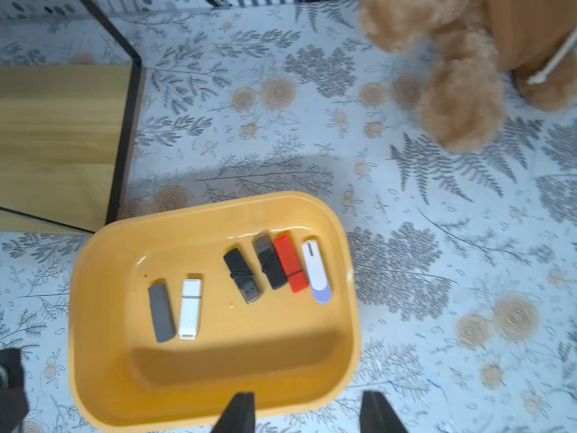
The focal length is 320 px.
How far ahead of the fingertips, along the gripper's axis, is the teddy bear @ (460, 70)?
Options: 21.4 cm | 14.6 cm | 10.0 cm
21.4 cm

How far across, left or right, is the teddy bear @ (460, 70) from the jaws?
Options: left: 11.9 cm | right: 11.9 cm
right: 11.9 cm

